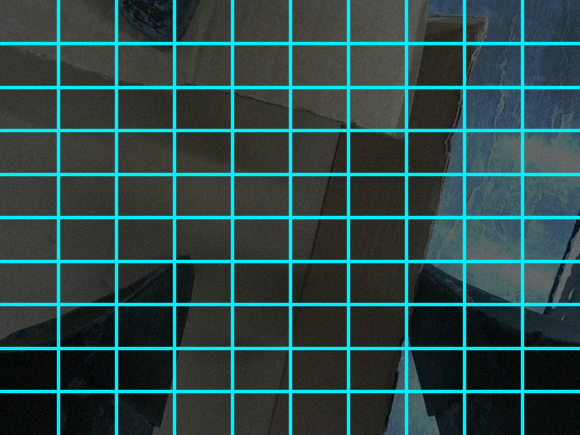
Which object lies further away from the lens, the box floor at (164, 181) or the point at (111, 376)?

Looks like the box floor at (164, 181).

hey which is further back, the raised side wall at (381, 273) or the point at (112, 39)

Farther: the raised side wall at (381, 273)

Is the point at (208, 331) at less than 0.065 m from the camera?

no

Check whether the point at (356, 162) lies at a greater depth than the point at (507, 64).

no

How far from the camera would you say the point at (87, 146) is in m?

0.143 m or so.

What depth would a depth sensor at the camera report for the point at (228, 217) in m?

The depth is 0.155 m.

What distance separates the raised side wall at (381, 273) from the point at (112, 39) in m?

I get 0.111 m.

